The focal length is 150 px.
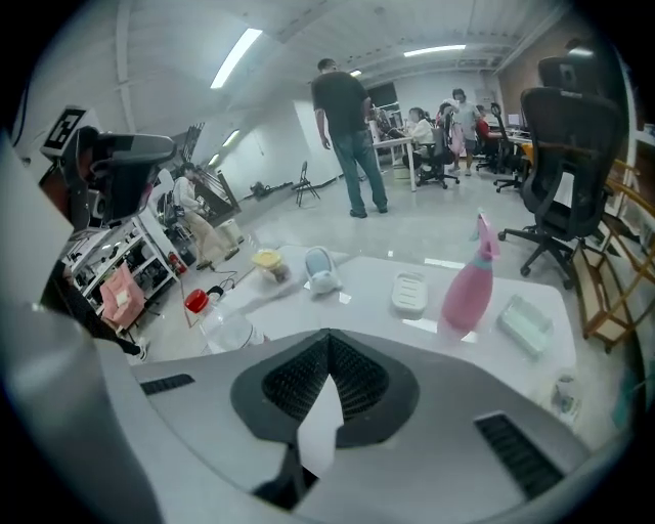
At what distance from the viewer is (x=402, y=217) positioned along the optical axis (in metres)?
1.487

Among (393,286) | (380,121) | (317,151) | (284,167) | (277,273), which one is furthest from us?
(284,167)

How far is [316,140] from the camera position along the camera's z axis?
345.3 centimetres

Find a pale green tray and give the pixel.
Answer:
(526, 325)

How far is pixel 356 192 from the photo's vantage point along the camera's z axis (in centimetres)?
155.6

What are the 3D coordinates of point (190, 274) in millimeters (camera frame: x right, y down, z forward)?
(-2367, 322, 2065)

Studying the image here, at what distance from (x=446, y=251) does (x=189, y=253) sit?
386.6cm

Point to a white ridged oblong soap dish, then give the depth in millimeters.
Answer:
[409,293], 318 millimeters

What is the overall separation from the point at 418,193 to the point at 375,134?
1.024 m

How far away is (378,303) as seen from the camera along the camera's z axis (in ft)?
1.122

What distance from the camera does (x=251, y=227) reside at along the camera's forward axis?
2978 millimetres

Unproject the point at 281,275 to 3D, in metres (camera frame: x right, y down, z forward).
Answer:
(-0.164, 0.067, 0.497)

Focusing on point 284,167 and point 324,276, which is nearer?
point 324,276

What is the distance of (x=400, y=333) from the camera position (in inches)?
10.65

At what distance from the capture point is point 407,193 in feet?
6.460

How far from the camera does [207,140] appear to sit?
317.9cm

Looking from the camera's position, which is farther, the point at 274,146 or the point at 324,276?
the point at 274,146

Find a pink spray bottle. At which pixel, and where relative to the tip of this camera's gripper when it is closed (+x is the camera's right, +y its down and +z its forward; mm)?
[467,282], offset (225, -9, 91)

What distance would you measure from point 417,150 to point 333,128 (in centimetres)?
134.8

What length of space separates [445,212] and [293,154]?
3.889 meters
